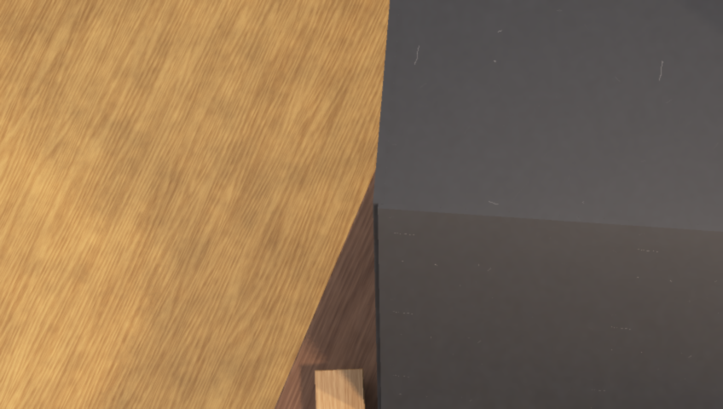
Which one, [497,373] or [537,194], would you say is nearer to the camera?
[537,194]

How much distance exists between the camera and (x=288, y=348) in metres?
2.614

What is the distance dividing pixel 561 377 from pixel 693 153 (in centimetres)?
38.3

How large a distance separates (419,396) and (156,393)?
920 millimetres

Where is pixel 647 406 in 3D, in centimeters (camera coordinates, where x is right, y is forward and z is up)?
(26.5, 171.4, -18.7)

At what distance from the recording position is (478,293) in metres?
1.462

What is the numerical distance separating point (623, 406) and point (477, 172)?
1.568ft

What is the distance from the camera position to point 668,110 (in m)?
1.339

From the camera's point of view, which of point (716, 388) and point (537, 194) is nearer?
point (537, 194)

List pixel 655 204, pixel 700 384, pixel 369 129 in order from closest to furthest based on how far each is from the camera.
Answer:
pixel 655 204 → pixel 700 384 → pixel 369 129

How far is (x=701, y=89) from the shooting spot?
1.344 meters

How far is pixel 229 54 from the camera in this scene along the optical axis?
279.0 cm

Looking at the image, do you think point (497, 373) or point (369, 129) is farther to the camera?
point (369, 129)

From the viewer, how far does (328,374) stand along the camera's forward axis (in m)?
1.855

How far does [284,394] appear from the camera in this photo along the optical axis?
1.899 m

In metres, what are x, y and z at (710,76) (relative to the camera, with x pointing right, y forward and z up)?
(0.254, 1.348, 0.093)

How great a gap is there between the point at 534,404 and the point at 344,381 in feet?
0.703

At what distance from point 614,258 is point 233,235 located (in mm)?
1363

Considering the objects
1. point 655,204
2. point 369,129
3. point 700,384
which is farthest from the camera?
point 369,129

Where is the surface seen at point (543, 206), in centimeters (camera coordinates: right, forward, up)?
(12.9, 131.2, -0.2)

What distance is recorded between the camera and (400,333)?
1.571 m

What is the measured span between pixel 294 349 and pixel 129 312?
9.57 inches

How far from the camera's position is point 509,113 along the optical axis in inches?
52.73
